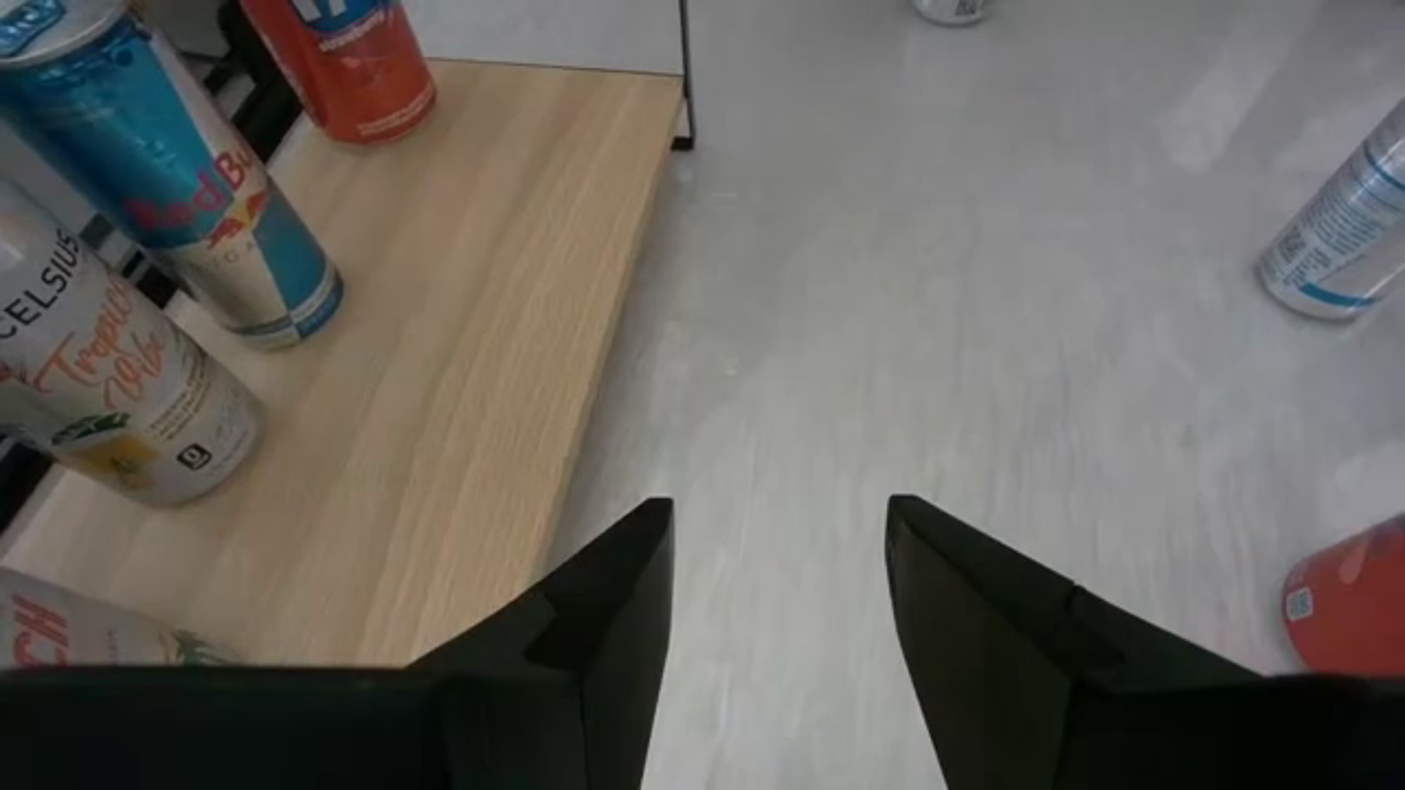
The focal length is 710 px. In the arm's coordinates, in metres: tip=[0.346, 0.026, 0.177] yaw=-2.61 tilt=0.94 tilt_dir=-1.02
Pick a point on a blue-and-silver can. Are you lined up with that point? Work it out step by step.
Blue-and-silver can: pixel (1333, 260)
Spot straight below the gripper: (753, 729)
Gap right in the picture: about 0.272 m
Gap up in the picture: about 0.190 m
Picture right, in the arm's axes = (cos(yaw), sin(yaw)) = (cos(-2.61), sin(-2.61)) = (-0.862, -0.507)
Picture up, in the arm's axes = (-sin(yaw), cos(yaw)) = (0.507, -0.862)
Move = gap right * picture right + gap up * picture up = 0.272 * (-0.862, -0.507) + 0.190 * (0.507, -0.862) = (-0.138, -0.302) m
New position = tip + move = (0.346, 0.026) + (-0.138, -0.302) = (0.208, -0.276) m
Length of the move = sqrt((-0.138)^2 + (-0.302)^2) = 0.332 m
Lined up (within 0.02 m)? 0.332 >= 0.02, so no
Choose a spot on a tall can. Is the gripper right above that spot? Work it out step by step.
Tall can: pixel (110, 108)
Spot straight below the gripper: (753, 729)
Gap right in the picture: about -0.188 m
Gap up in the picture: about 0.142 m
Picture right, in the arm's axes = (cos(yaw), sin(yaw)) = (cos(-2.61), sin(-2.61)) = (-0.862, -0.507)
Picture up, in the arm's axes = (-sin(yaw), cos(yaw)) = (0.507, -0.862)
Move = gap right * picture right + gap up * picture up = -0.188 * (-0.862, -0.507) + 0.142 * (0.507, -0.862) = (0.234, -0.027) m
New position = tip + move = (0.346, 0.026) + (0.234, -0.027) = (0.580, -0.001) m
Length of the move = sqrt(0.234^2 + (-0.027)^2) = 0.236 m
Lined up (within 0.02 m)? 0.236 >= 0.02, so no
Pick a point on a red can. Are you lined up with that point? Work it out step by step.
Red can: pixel (343, 44)
Spot straight below the gripper: (753, 729)
Gap right in the picture: about -0.177 m
Gap up in the picture: about 0.262 m
Picture right, in the arm's axes = (cos(yaw), sin(yaw)) = (cos(-2.61), sin(-2.61)) = (-0.862, -0.507)
Picture up, in the arm's axes = (-sin(yaw), cos(yaw)) = (0.507, -0.862)
Move = gap right * picture right + gap up * picture up = -0.177 * (-0.862, -0.507) + 0.262 * (0.507, -0.862) = (0.285, -0.136) m
New position = tip + move = (0.346, 0.026) + (0.285, -0.136) = (0.631, -0.110) m
Length of the move = sqrt(0.285^2 + (-0.136)^2) = 0.316 m
Lined up (within 0.02 m)? 0.316 >= 0.02, so no
